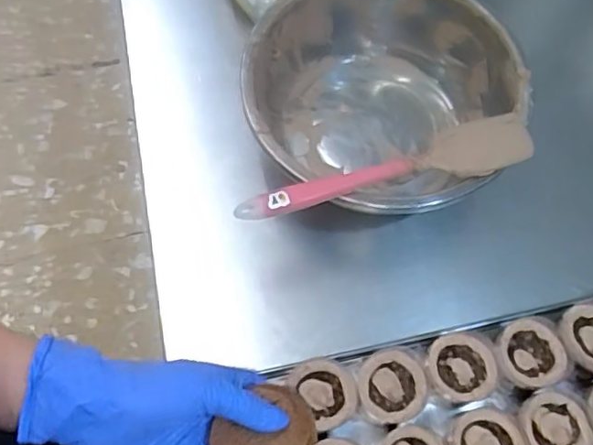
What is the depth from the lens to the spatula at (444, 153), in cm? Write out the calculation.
Edges: (241, 219), (525, 125)
Real size parallel to the image plane ~ 25.8 cm
Apparent size = sqrt((525 - 241)**2 + (219 - 125)**2) = 299 px
Focal length ~ 600 px
Distance from the camera = focal length * real size / apparent size = 600 * 25.8 / 299 = 51.8 cm
